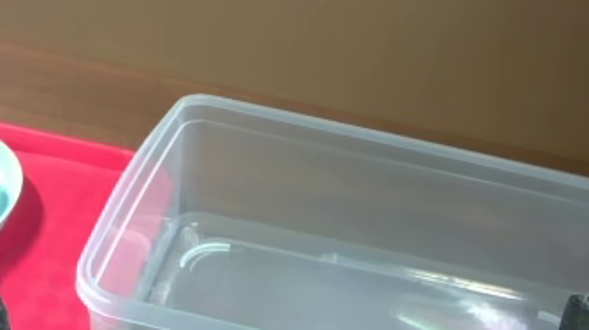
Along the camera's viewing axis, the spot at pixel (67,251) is 35.5 centimeters out.
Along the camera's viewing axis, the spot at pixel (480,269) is 39.7 centimeters out.
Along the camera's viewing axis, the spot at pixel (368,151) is 35.8 centimeters out.
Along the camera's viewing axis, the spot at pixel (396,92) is 62.1 centimeters out.
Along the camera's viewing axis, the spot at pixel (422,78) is 61.1 centimeters out.
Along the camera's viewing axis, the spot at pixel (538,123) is 63.4 centimeters out.
